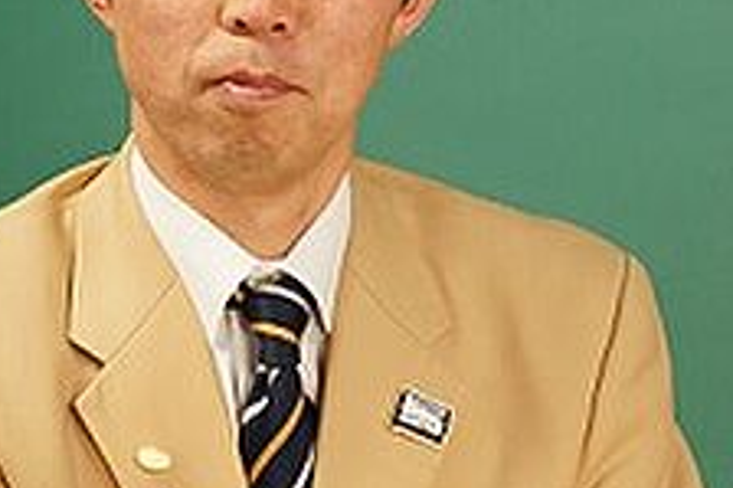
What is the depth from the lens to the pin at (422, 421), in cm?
245.0
